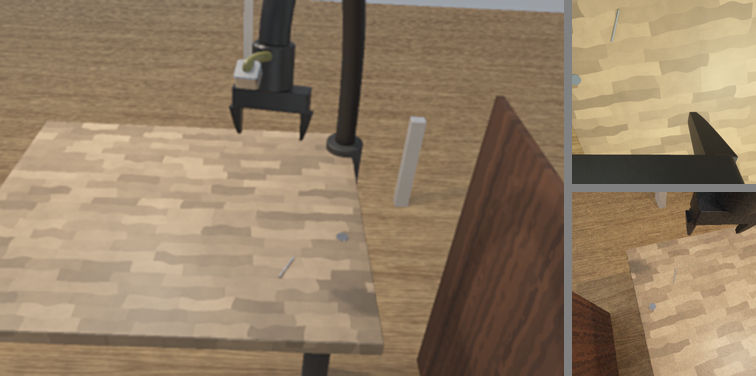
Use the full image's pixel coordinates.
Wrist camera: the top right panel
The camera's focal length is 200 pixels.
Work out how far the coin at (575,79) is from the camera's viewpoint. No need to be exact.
The range from the camera to the coin at (575,79) is 412 mm.

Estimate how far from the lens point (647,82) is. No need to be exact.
The estimated depth of point (647,82) from the camera is 430 mm.

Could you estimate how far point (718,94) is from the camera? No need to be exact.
In camera coordinates, point (718,94) has a depth of 455 mm.

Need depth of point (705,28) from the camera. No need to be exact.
The camera is separated from point (705,28) by 389 mm.

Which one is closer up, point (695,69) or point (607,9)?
The nearer to the camera, of point (695,69) and point (607,9), is point (607,9).

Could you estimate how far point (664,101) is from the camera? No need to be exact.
The z-distance from the camera to point (664,101) is 454 mm.

